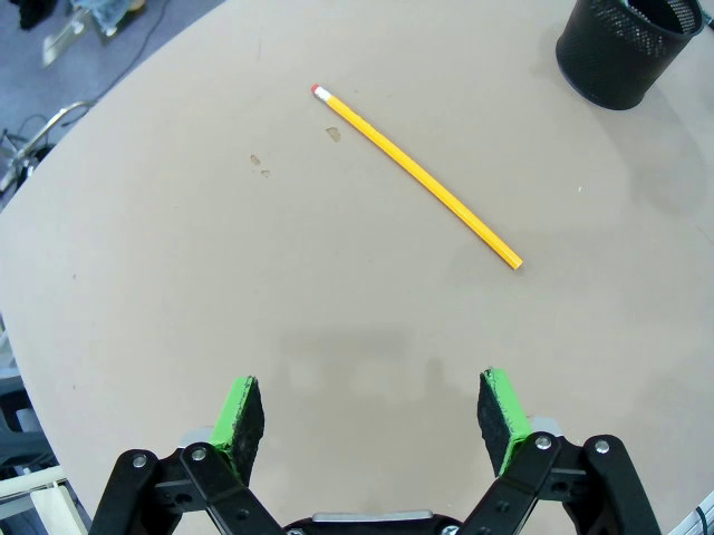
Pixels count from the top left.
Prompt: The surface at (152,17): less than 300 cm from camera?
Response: Yes.

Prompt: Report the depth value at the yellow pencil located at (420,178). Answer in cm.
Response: 24.7 cm.

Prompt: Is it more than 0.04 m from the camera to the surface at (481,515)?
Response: Yes.

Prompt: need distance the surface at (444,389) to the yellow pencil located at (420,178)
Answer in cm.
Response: 13.0 cm.

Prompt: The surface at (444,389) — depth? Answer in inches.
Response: 9.1 in.

